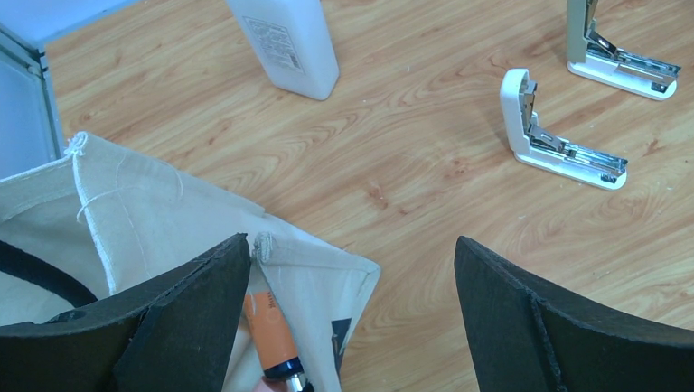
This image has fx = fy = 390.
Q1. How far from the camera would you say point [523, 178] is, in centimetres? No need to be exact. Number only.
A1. 40

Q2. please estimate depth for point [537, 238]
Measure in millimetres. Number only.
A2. 375

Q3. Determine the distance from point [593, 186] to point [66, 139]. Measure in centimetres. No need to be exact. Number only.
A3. 62

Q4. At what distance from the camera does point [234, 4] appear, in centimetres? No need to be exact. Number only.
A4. 35

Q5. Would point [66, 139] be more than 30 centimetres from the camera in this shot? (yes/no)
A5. yes

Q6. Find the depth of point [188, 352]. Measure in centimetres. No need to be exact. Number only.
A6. 9

